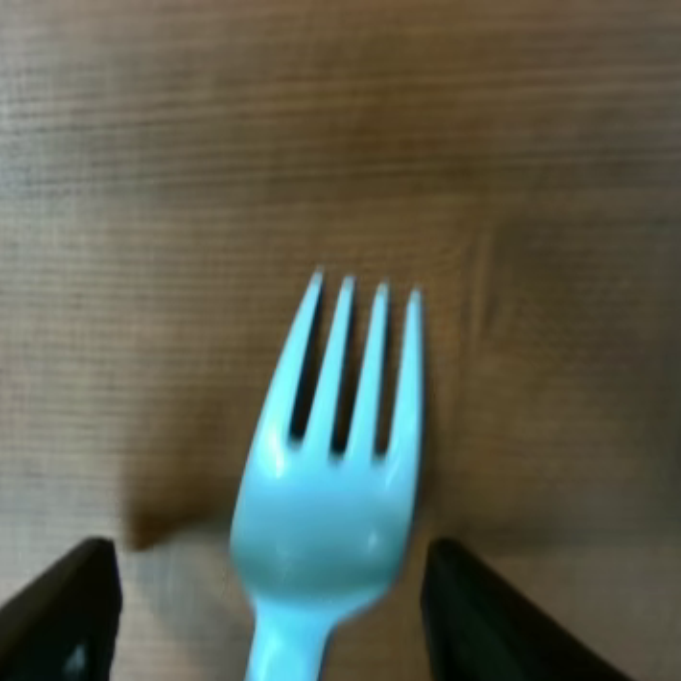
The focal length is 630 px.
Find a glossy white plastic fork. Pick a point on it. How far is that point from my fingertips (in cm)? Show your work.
Where the fingertips would meet: pixel (270, 567), depth ≈ 9.5 cm
Glossy white plastic fork: pixel (325, 501), depth ≈ 9.1 cm
Ahead = object depth - fingertip depth = 9.1 - 9.5 = -0.4 cm
Right of the fingertips ≈ 0.8 cm
Down from the fingertips ≈ -1.1 cm
Straight-line distance = sqrt(ahead^2 + right^2 + down^2) = sqrt((-0.4)^2 + 0.8^2 + (-1.1)^2) = 1.4 cm
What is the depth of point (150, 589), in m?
0.11
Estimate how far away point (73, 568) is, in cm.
7.9
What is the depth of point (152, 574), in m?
0.11
